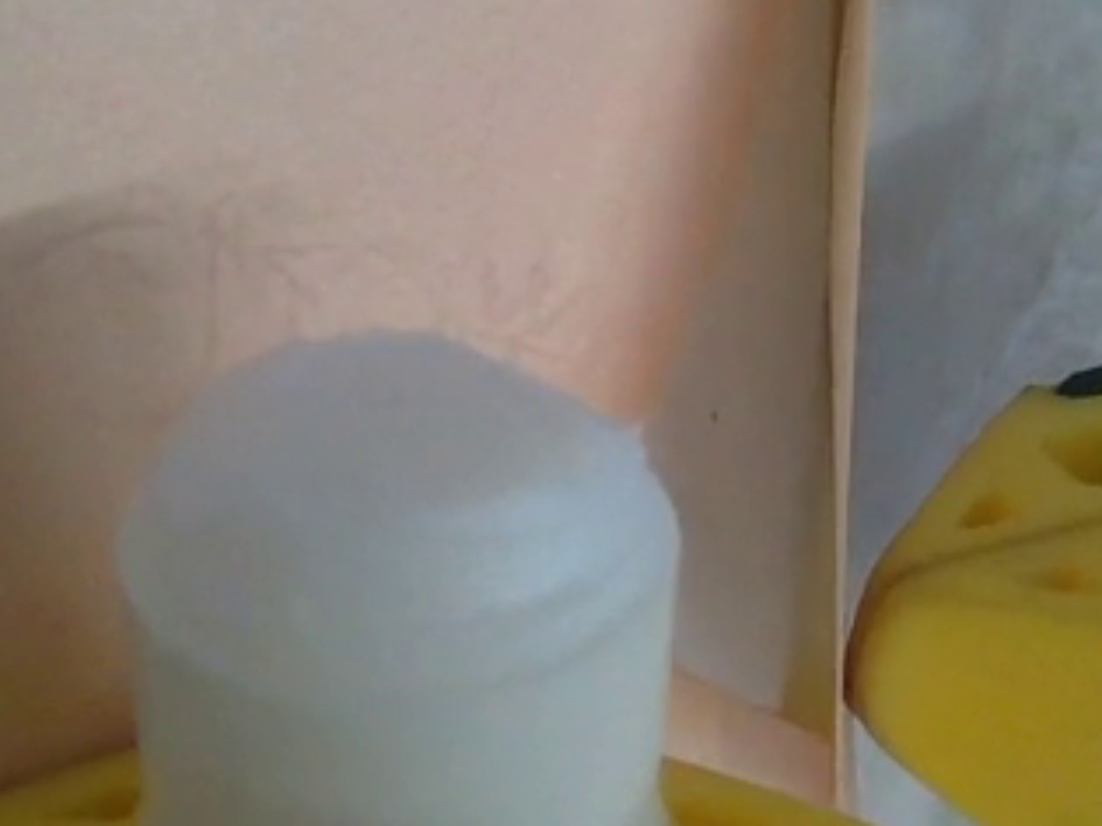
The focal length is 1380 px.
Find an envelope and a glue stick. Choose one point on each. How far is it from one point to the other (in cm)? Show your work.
Envelope: pixel (278, 131), depth ≈ 8.9 cm
Glue stick: pixel (393, 691), depth ≈ 4.9 cm
Difference across the image ≈ 2.6 cm
Depth difference = 8.9 − 4.9 = 4.0 cm
Total distance = √(difference across the image² + depth difference²) = √(2.6² + 4.0²) = 4.8 cm
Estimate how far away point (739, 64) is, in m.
0.13
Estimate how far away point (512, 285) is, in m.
0.11
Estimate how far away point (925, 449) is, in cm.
21.1
